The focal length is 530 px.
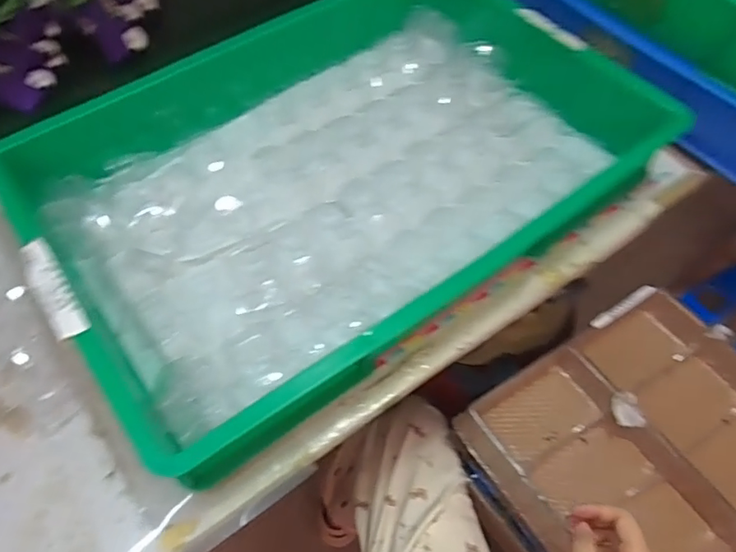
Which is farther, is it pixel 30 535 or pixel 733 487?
pixel 733 487

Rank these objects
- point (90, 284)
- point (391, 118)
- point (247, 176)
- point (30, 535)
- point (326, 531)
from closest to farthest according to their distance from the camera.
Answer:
point (30, 535), point (90, 284), point (247, 176), point (391, 118), point (326, 531)

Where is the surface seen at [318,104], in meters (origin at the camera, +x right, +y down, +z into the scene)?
(-0.058, -0.192, 0.612)

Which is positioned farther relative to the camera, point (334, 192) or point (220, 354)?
point (334, 192)

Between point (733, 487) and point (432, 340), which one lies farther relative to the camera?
point (733, 487)

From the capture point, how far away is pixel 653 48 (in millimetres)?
593

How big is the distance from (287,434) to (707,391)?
505 mm

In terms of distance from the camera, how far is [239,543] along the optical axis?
1011mm

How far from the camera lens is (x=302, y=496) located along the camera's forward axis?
104.2cm

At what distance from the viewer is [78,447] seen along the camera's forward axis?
0.403 metres

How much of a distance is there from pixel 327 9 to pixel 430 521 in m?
0.583

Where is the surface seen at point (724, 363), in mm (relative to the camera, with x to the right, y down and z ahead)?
(404, 102, 631)

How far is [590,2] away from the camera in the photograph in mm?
633

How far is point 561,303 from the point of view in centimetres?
77.4

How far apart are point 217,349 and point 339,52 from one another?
15.88 inches

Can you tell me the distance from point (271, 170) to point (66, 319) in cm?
25.7

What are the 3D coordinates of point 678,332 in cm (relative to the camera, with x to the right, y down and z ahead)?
(37.1, 7.1, 66.7)

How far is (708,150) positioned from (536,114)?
174mm

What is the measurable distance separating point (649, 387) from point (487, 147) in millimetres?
356

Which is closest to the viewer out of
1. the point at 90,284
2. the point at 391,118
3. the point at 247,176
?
the point at 90,284

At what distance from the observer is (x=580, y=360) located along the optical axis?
0.631 metres

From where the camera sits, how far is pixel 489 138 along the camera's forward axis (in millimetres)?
585

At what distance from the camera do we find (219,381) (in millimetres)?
412
